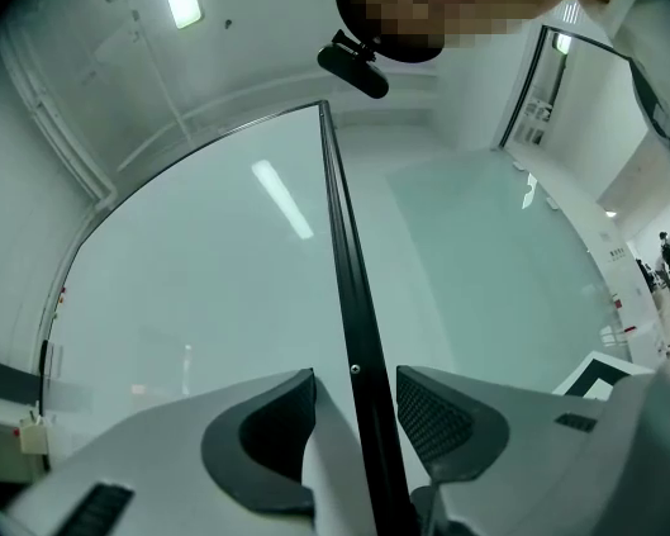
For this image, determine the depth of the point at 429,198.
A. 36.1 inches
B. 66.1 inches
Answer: A. 36.1 inches
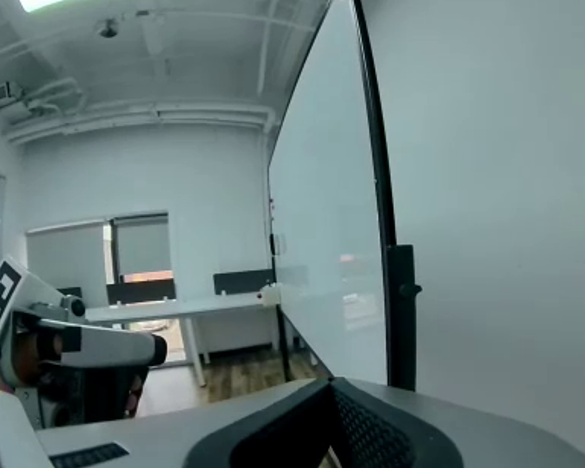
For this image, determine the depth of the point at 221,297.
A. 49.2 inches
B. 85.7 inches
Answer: B. 85.7 inches
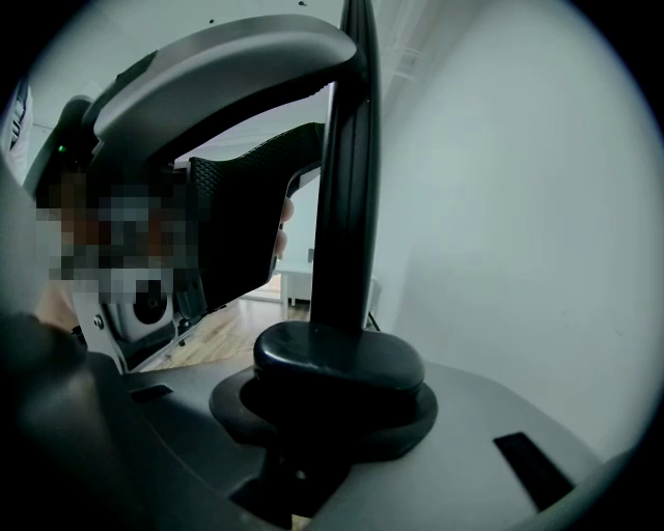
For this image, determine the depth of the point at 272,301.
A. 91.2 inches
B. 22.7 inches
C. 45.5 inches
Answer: A. 91.2 inches
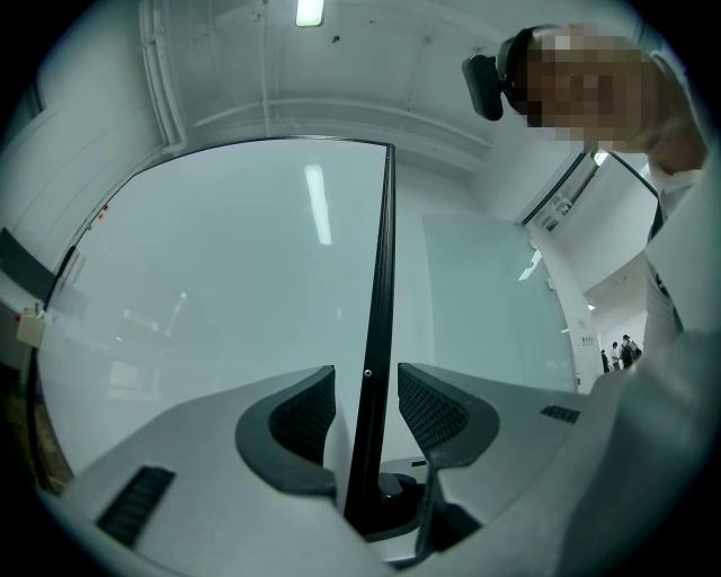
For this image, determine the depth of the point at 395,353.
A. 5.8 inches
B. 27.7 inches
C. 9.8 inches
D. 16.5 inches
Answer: B. 27.7 inches
